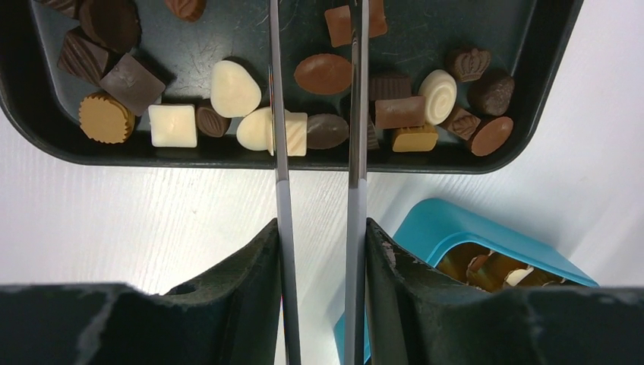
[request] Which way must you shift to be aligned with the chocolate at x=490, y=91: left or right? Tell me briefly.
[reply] Right!
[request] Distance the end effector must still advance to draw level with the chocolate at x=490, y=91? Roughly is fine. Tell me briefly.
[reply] 0.12m in the pointing direction.
